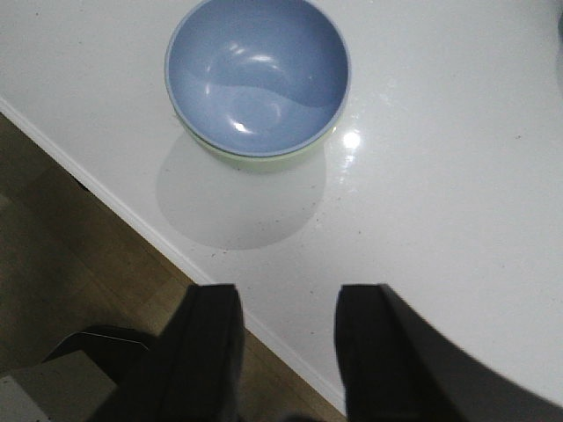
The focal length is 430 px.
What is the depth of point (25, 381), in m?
0.675
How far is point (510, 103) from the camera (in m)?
0.390
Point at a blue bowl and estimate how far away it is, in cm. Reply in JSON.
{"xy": [259, 68], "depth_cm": 36.8}
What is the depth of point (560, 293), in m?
0.322
